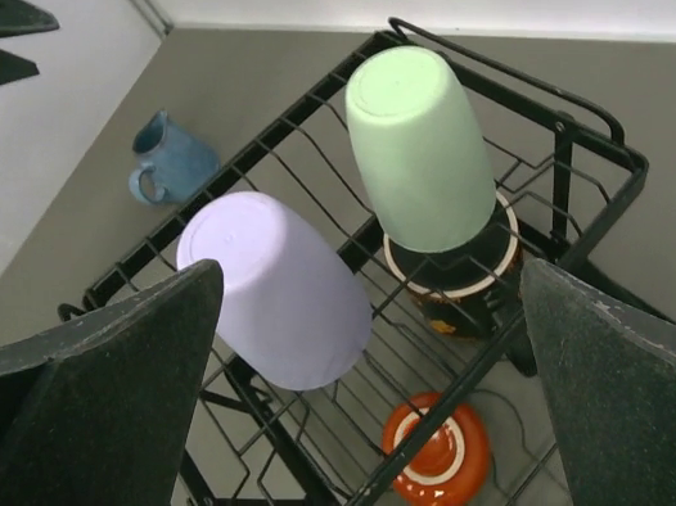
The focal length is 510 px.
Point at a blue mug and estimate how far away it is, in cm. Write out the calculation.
Position in the image: (175, 162)
Edges: (133, 195), (193, 136)
Span in the image = √((193 − 133)² + (195 − 136)²) = 84 px
True span ≈ 10.4 cm
Depth = focal length × true span / span in the image = 510 × 10.4 / 84 = 63.1 cm
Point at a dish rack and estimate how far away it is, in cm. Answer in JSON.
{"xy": [298, 447], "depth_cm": 44.2}
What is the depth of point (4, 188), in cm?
73.9
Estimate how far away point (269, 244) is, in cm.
21.3
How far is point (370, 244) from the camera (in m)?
0.504
